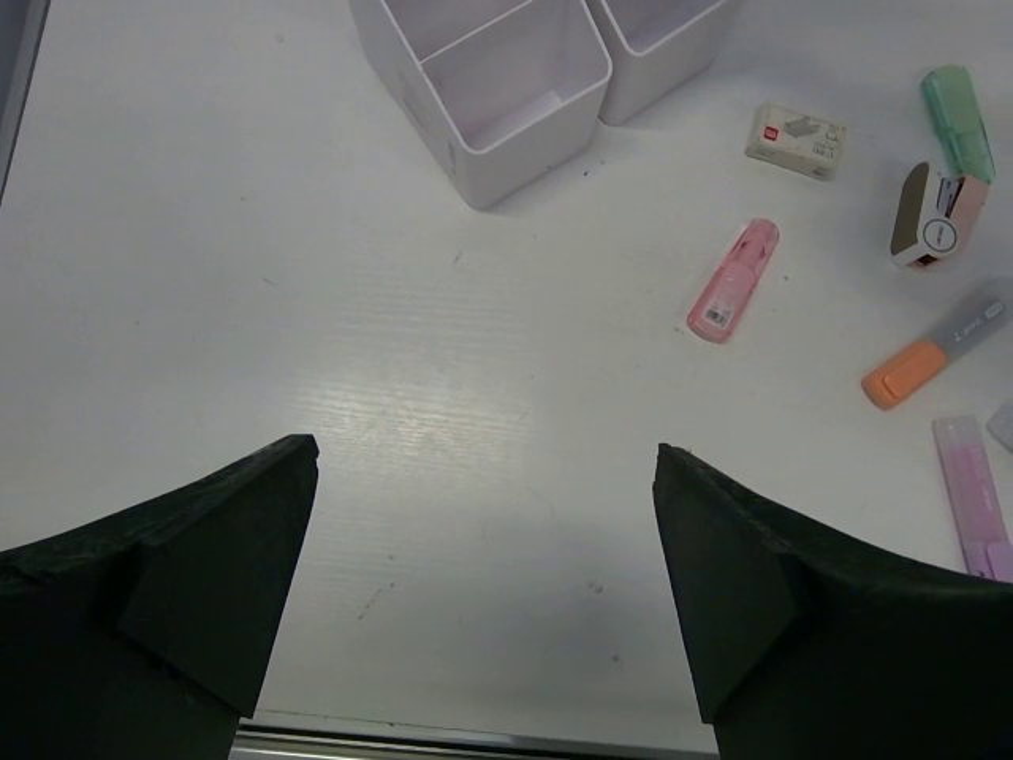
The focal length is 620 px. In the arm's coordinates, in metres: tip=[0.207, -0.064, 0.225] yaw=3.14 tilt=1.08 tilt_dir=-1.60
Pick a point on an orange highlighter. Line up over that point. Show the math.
Orange highlighter: pixel (978, 317)
Going straight down, the gripper lands at: (478, 486)
Offset right in the image ≈ 0.300 m
Offset up in the image ≈ 0.102 m
Image right, in the arm's axes = (cos(yaw), sin(yaw)) = (cos(3.14), sin(3.14)) = (-1.000, 0.002)
Image up, in the arm's axes = (-sin(yaw), cos(yaw)) = (-0.002, -1.000)
Move = offset right · image right + offset up · image up = 0.300 · (-1.000, 0.002) + 0.102 · (-0.002, -1.000) = (-0.300, -0.101) m
Goal = tip + move = (0.207, -0.064) + (-0.300, -0.101) = (-0.093, -0.165) m
Distance to move = √((-0.300)² + (-0.101)²) = 0.317 m
Lined up already (within 0.02 m)? 0.317 ≥ 0.02, so no
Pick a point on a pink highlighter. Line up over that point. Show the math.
Pink highlighter: pixel (722, 301)
Going straight down, the gripper lands at: (478, 486)
Offset right in the image ≈ 0.144 m
Offset up in the image ≈ 0.110 m
Image right, in the arm's axes = (cos(yaw), sin(yaw)) = (cos(3.14), sin(3.14)) = (-1.000, 0.002)
Image up, in the arm's axes = (-sin(yaw), cos(yaw)) = (-0.002, -1.000)
Move = offset right · image right + offset up · image up = 0.144 · (-1.000, 0.002) + 0.110 · (-0.002, -1.000) = (-0.144, -0.110) m
Goal = tip + move = (0.207, -0.064) + (-0.144, -0.110) = (0.063, -0.174) m
Distance to move = √((-0.144)² + (-0.110)²) = 0.181 m
Lined up already (within 0.02 m)? 0.181 ≥ 0.02, so no
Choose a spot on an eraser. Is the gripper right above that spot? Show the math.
Eraser: pixel (793, 141)
Going straight down, the gripper lands at: (478, 486)
Offset right in the image ≈ 0.194 m
Offset up in the image ≈ 0.213 m
Image right, in the arm's axes = (cos(yaw), sin(yaw)) = (cos(3.14), sin(3.14)) = (-1.000, 0.002)
Image up, in the arm's axes = (-sin(yaw), cos(yaw)) = (-0.002, -1.000)
Move = offset right · image right + offset up · image up = 0.194 · (-1.000, 0.002) + 0.213 · (-0.002, -1.000) = (-0.194, -0.213) m
Goal = tip + move = (0.207, -0.064) + (-0.194, -0.213) = (0.013, -0.277) m
Distance to move = √((-0.194)² + (-0.213)²) = 0.288 m
Lined up (within 0.02 m)? 0.288 ≥ 0.02, so no
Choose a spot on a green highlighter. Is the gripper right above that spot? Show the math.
Green highlighter: pixel (947, 87)
Going straight down, the gripper lands at: (478, 486)
Offset right in the image ≈ 0.301 m
Offset up in the image ≈ 0.257 m
Image right, in the arm's axes = (cos(yaw), sin(yaw)) = (cos(3.14), sin(3.14)) = (-1.000, 0.002)
Image up, in the arm's axes = (-sin(yaw), cos(yaw)) = (-0.002, -1.000)
Move = offset right · image right + offset up · image up = 0.301 · (-1.000, 0.002) + 0.257 · (-0.002, -1.000) = (-0.302, -0.256) m
Goal = tip + move = (0.207, -0.064) + (-0.302, -0.256) = (-0.095, -0.320) m
Distance to move = √((-0.302)² + (-0.256)²) = 0.396 m
Lined up (within 0.02 m)? 0.396 ≥ 0.02, so no
